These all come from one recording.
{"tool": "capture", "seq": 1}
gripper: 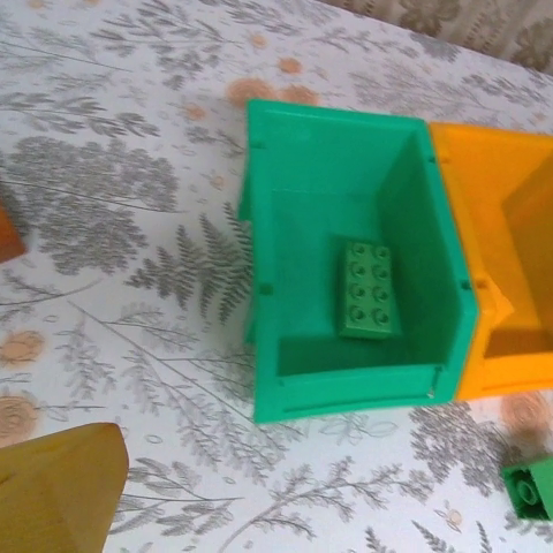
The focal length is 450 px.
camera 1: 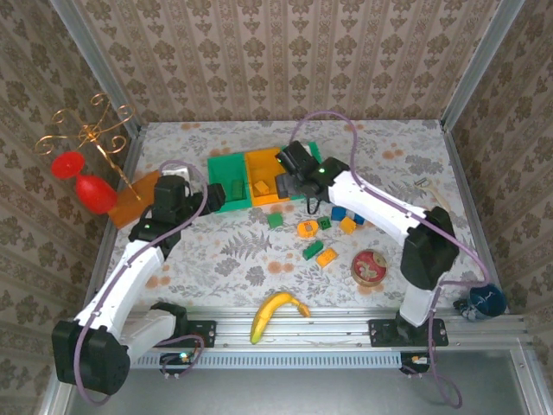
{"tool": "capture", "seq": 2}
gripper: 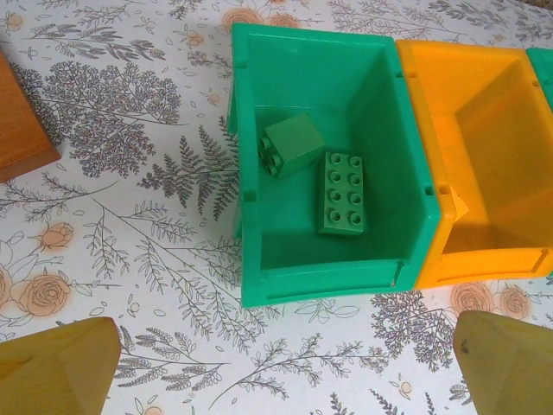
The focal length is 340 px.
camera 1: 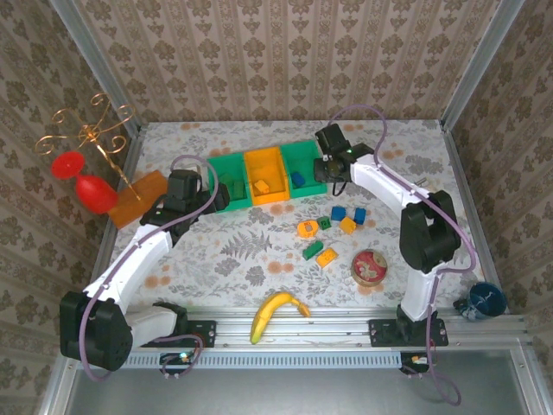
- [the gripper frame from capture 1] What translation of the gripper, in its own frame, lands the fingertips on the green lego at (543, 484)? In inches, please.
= right by 4.7 / down by 6.1 / forward by 4.6
